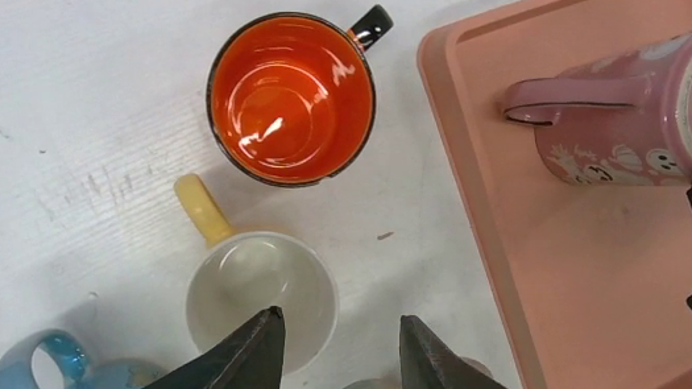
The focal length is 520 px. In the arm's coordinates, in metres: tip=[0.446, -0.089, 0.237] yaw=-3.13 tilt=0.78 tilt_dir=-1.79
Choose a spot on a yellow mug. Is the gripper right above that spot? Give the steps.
Yellow mug: pixel (251, 272)
Where the gripper would land: (281, 249)
Offset right in the picture ≈ -0.021 m
Offset up in the picture ≈ -0.016 m
Picture right, in the arm's axes = (cos(yaw), sin(yaw)) = (cos(-3.13), sin(-3.13)) = (-1.000, -0.012)
Picture up, in the arm's axes = (-sin(yaw), cos(yaw)) = (0.012, -1.000)
Move = offset right · picture right + offset up · picture up = -0.021 · (-1.000, -0.012) + (-0.016) · (0.012, -1.000) = (0.021, 0.016) m
New position = tip + move = (0.446, -0.089) + (0.021, 0.016) = (0.467, -0.073) m
Distance to move = √(0.021² + 0.016²) = 0.026 m
Lined up (within 0.02 m)? 0.026 ≥ 0.02, so no
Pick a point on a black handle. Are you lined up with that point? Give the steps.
Black handle: pixel (374, 23)
Where the gripper would land: (281, 249)
Offset right in the picture ≈ 0.047 m
Offset up in the picture ≈ 0.131 m
Picture right, in the arm's axes = (cos(yaw), sin(yaw)) = (cos(-3.13), sin(-3.13)) = (-1.000, -0.012)
Picture up, in the arm's axes = (-sin(yaw), cos(yaw)) = (0.012, -1.000)
Move = offset right · picture right + offset up · picture up = 0.047 · (-1.000, -0.012) + 0.131 · (0.012, -1.000) = (-0.045, -0.132) m
New position = tip + move = (0.446, -0.089) + (-0.045, -0.132) = (0.401, -0.221) m
Distance to move = √((-0.045)² + (-0.132)²) = 0.139 m
Lined up (within 0.02 m)? 0.139 ≥ 0.02, so no
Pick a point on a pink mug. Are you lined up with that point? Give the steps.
Pink mug: pixel (667, 114)
Where the gripper would land: (281, 249)
Offset right in the picture ≈ 0.189 m
Offset up in the picture ≈ 0.081 m
Picture right, in the arm's axes = (cos(yaw), sin(yaw)) = (cos(-3.13), sin(-3.13)) = (-1.000, -0.012)
Picture up, in the arm's axes = (-sin(yaw), cos(yaw)) = (0.012, -1.000)
Move = offset right · picture right + offset up · picture up = 0.189 · (-1.000, -0.012) + 0.081 · (0.012, -1.000) = (-0.188, -0.083) m
New position = tip + move = (0.446, -0.089) + (-0.188, -0.083) = (0.258, -0.172) m
Distance to move = √((-0.188)² + (-0.083)²) = 0.206 m
Lined up (within 0.02 m)? 0.206 ≥ 0.02, so no
